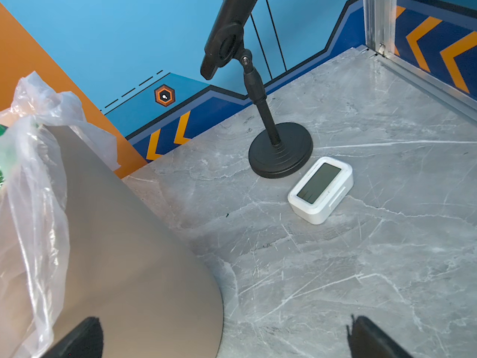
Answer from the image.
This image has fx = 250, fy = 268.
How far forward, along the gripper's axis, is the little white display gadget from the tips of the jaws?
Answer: The little white display gadget: 23.7 cm.
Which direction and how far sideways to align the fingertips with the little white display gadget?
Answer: 12.8 cm to the right or so.
